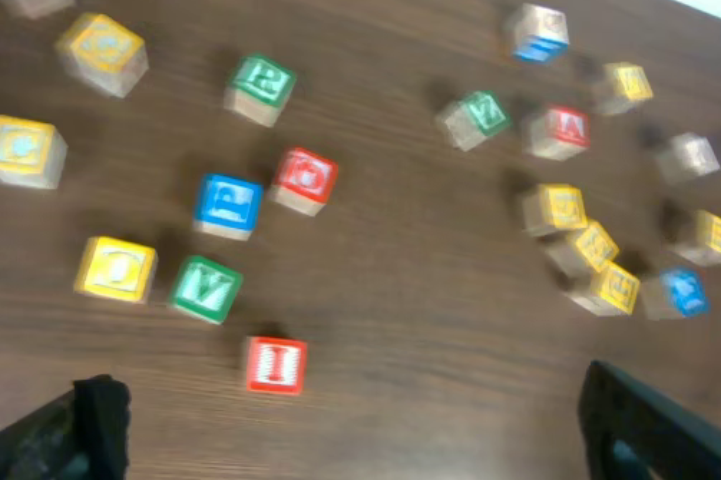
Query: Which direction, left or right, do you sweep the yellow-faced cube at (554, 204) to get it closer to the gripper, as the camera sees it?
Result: left
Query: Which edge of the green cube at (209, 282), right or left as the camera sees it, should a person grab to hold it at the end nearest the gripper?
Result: right
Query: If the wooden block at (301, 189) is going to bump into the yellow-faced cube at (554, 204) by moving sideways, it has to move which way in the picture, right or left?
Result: right
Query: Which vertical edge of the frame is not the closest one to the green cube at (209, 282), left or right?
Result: right
